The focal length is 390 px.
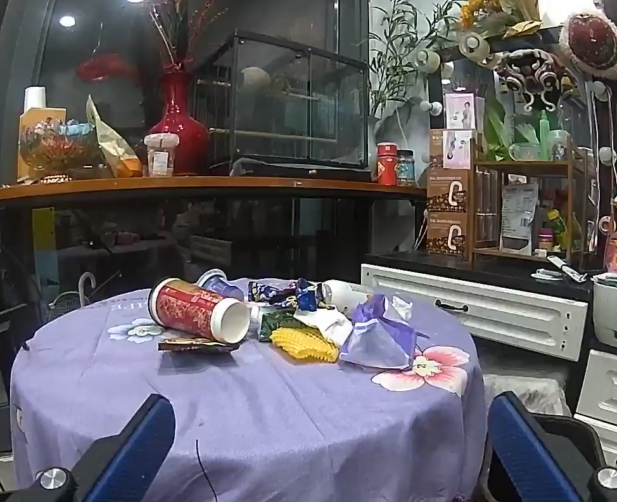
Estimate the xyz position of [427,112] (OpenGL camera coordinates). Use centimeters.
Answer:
(51.0, 61.5, -157.9)

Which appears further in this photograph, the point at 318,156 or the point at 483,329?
the point at 318,156

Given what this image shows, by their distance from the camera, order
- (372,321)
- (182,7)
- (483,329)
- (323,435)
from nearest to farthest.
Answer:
(323,435), (372,321), (483,329), (182,7)

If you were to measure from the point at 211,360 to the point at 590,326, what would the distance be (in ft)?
2.747

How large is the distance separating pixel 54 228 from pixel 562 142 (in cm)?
191.9

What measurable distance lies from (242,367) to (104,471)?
410mm

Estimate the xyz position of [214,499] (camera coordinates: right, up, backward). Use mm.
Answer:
(-84, -208, -276)

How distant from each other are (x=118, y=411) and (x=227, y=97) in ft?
3.624

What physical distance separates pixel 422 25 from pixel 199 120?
1047 mm

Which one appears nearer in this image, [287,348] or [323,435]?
[323,435]

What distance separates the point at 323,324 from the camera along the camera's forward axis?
52.4cm

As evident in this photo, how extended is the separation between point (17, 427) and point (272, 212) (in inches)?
82.32

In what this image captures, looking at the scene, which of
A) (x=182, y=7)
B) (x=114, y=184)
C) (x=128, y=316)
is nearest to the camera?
(x=128, y=316)

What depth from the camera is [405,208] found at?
1.737 meters

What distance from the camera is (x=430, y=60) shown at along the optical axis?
1.427 metres

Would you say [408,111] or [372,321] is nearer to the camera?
[372,321]

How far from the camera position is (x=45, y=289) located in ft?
3.803

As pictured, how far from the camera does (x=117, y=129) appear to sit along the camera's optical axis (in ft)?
4.791

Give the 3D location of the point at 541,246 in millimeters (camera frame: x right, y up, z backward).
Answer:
(725, 26, -1065)

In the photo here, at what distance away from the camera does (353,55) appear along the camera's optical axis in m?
1.822

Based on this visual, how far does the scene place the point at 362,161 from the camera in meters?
1.515

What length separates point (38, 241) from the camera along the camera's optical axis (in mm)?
1322

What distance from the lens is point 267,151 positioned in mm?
1294
